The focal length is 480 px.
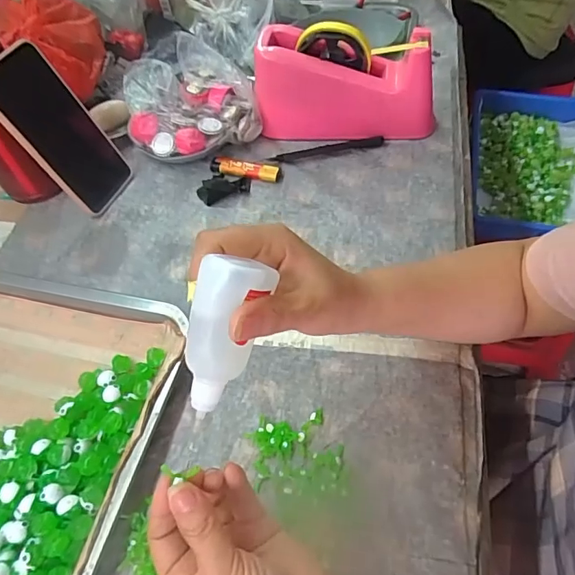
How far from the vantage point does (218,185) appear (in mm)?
509

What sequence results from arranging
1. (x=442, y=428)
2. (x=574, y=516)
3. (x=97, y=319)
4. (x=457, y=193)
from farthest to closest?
1. (x=457, y=193)
2. (x=97, y=319)
3. (x=442, y=428)
4. (x=574, y=516)

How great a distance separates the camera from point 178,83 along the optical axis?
1.787 feet

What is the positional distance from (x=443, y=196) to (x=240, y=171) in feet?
0.73

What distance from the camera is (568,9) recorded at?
92.4cm

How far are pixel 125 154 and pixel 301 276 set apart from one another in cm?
38.8

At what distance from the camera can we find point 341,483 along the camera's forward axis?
34.6 cm

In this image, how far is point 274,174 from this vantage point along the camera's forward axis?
1.715 feet

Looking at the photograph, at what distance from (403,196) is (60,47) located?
412 mm

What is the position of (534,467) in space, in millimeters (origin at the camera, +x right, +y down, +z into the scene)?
(231, 167, 442)

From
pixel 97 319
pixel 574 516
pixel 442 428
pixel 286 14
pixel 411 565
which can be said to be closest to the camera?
pixel 574 516

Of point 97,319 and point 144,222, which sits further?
point 144,222

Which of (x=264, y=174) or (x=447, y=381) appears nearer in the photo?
(x=447, y=381)

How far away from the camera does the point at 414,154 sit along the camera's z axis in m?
0.53

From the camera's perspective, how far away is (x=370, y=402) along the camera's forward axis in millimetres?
379

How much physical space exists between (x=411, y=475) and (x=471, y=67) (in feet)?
3.44

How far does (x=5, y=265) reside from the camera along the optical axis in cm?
49.2

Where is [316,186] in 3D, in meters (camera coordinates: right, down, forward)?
(0.033, -0.111, 0.516)

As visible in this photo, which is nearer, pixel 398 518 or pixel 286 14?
pixel 398 518

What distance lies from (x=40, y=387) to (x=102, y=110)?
321 millimetres

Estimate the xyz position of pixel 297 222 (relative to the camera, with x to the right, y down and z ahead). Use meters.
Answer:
(0.011, -0.068, 0.490)

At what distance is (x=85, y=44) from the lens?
1.805 ft

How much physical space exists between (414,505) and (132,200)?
0.41 meters
